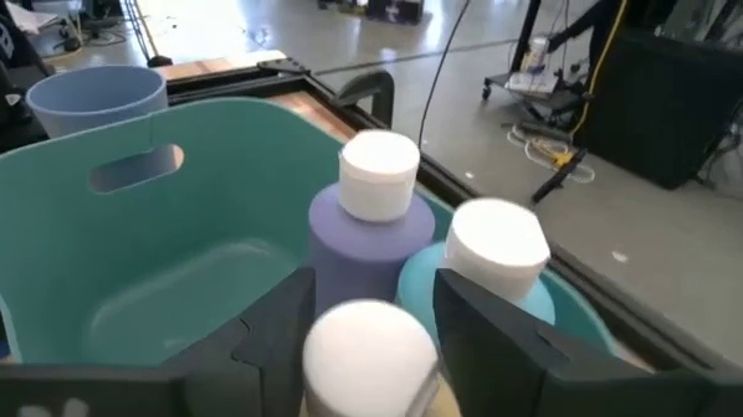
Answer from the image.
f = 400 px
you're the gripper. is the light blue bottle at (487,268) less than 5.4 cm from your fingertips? yep
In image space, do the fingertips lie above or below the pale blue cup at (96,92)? below
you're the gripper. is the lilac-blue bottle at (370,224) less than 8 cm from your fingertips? yep
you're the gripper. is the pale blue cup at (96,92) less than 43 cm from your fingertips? yep
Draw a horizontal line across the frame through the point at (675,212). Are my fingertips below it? yep
